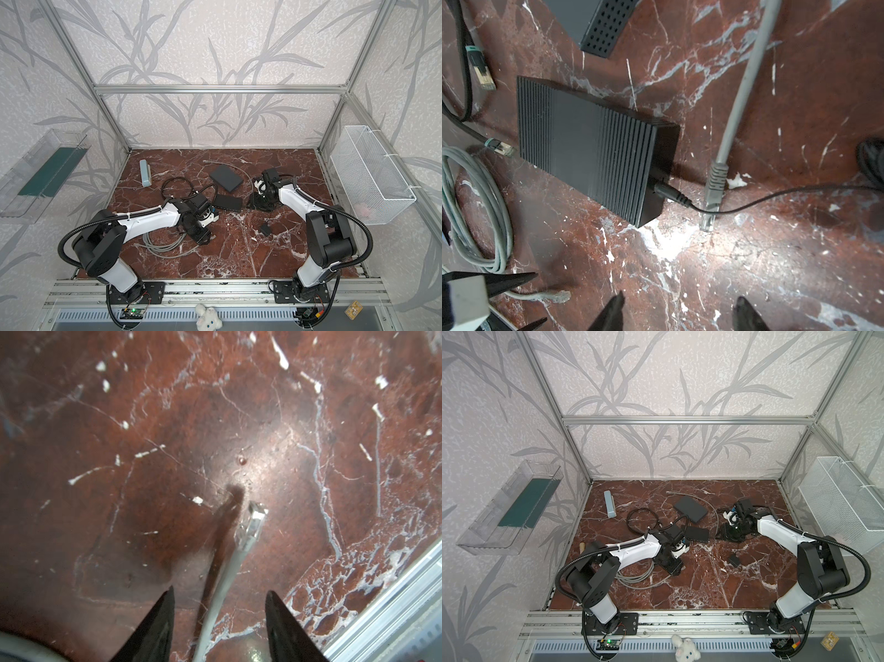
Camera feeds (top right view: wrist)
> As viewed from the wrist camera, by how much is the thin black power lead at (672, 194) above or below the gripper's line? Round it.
2 cm up
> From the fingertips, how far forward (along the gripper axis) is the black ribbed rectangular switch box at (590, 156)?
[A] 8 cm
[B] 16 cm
A
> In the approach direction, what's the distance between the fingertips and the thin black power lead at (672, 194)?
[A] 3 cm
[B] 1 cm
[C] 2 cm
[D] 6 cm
D
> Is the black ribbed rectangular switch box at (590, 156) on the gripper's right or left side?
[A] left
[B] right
A
